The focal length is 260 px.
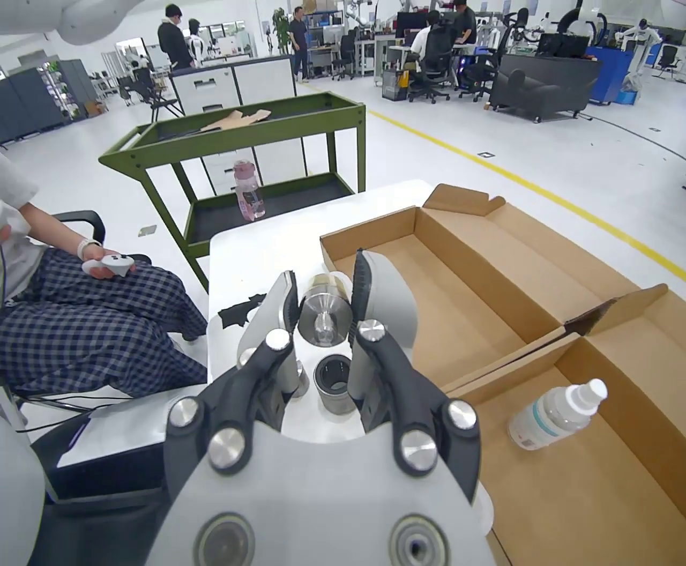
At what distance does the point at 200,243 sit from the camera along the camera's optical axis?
853mm

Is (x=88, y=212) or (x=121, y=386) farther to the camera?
(x=88, y=212)

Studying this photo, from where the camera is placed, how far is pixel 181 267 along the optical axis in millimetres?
1593

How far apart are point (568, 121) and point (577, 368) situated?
3.861 meters

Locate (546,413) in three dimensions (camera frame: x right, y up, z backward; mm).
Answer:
(196, -129, -214)

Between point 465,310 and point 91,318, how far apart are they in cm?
75.4

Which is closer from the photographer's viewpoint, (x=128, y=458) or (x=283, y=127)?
(x=128, y=458)

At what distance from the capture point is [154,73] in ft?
13.391

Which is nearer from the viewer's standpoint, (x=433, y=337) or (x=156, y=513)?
(x=433, y=337)

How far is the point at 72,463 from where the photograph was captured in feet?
1.627

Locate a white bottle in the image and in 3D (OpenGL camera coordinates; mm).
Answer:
(554, 415), at (197, -126, -205)

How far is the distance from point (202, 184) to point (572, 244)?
8.616 ft

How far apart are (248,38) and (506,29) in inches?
171.76

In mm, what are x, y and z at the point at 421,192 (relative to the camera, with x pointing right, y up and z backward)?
(241, 206, -670)

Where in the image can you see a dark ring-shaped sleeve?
(332,382)

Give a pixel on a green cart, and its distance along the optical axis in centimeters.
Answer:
[241, 134], 68.1 centimeters

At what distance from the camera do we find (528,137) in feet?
8.028

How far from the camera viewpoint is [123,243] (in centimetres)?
180.5

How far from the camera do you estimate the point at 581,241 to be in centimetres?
135.3

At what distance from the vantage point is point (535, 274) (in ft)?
1.305
